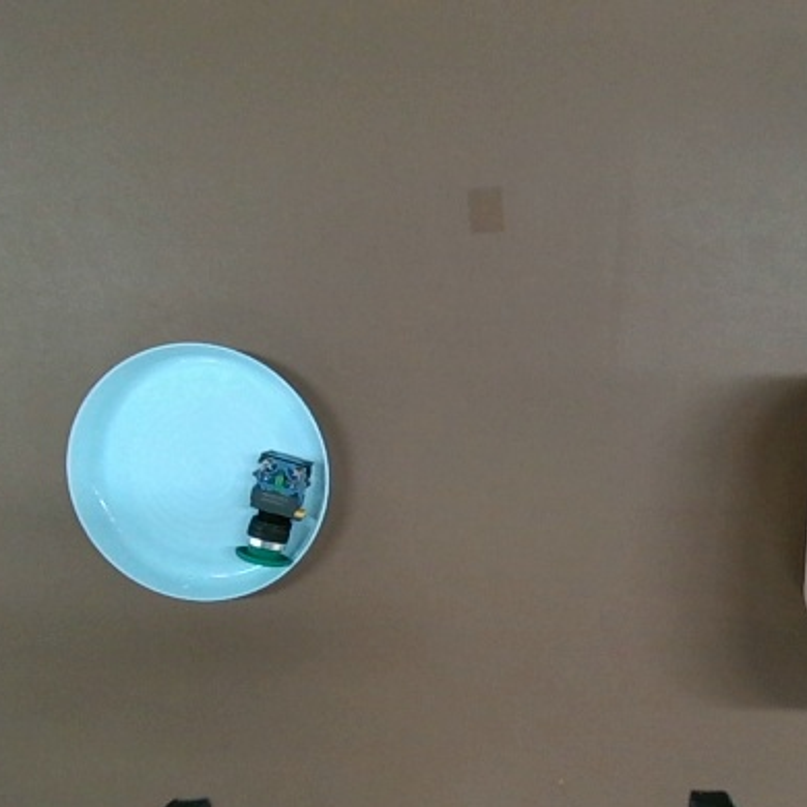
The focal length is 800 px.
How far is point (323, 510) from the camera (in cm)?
56.8
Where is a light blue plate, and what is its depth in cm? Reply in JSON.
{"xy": [172, 433], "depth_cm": 58.0}
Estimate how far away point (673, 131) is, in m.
0.550
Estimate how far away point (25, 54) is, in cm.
53.7
